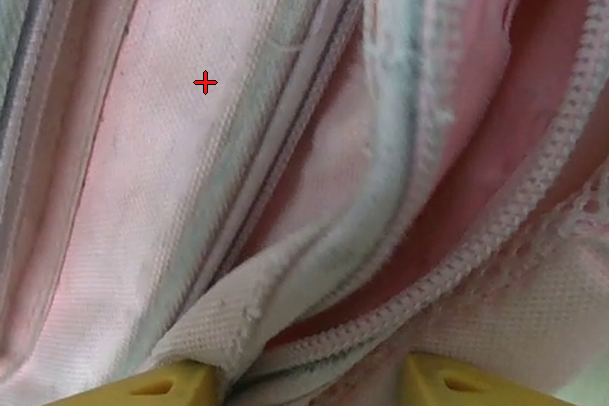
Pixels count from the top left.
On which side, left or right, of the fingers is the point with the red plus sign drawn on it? left
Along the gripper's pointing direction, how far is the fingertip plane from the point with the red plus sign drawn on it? roughly 0.7 inches
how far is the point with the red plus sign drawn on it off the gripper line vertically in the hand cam up 1.7 inches
